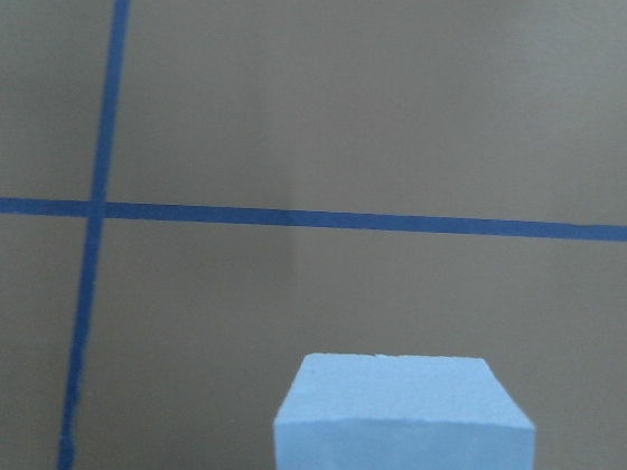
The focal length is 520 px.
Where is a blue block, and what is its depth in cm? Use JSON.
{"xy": [356, 411], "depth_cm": 11.5}
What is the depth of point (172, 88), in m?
0.335
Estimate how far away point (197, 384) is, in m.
0.316
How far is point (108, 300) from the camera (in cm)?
32.0
